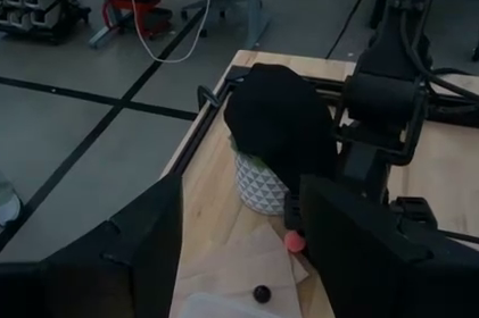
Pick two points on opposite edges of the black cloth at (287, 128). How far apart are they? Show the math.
True span: about 12.9 cm
Endpoints: (262, 160), (316, 93)
Span in the image = sqrt((316 - 262)^2 + (160 - 93)^2) = 86 px
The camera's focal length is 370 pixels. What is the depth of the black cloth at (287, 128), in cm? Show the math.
Depth = focal length * true span / span in the image = 370 * 12.9 / 86 = 55.5 cm
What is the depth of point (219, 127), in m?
0.83
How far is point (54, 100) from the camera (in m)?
2.50
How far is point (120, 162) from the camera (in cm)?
198.9
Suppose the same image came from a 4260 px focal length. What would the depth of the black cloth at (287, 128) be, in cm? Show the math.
Depth = focal length * true span / span in the image = 4260 * 12.9 / 86 = 639.0 cm
